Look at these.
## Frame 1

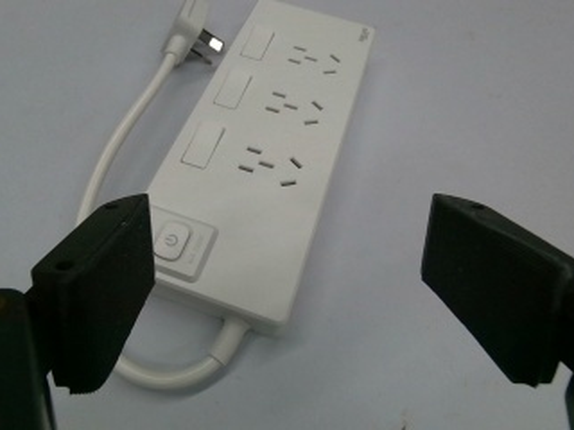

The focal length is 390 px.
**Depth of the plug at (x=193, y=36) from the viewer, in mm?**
241 millimetres

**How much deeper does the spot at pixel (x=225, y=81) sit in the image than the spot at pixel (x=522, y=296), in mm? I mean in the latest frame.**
148 millimetres

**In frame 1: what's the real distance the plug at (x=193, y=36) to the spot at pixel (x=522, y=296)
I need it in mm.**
232 millimetres

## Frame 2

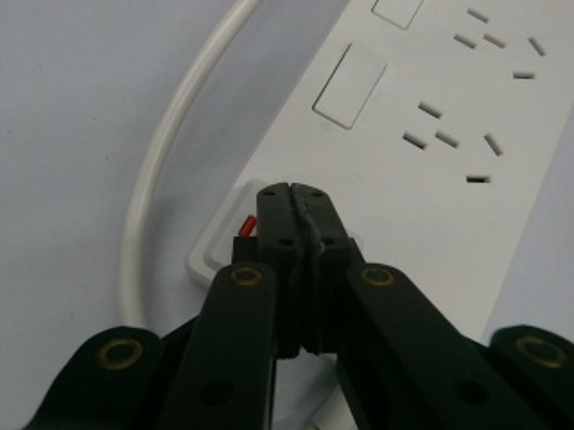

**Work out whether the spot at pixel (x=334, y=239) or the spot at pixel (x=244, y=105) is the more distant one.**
the spot at pixel (x=244, y=105)

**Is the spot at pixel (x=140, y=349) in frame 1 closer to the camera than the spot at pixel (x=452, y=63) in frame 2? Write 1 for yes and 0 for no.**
0

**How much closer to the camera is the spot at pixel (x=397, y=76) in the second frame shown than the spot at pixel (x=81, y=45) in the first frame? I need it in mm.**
133 millimetres

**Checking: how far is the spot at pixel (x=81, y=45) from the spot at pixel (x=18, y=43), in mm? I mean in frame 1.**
42 millimetres

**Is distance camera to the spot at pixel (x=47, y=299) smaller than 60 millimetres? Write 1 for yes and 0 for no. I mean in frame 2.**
0

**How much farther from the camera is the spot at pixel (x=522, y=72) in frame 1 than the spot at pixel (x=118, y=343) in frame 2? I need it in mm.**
237 millimetres

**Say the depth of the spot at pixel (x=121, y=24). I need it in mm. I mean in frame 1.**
277 millimetres

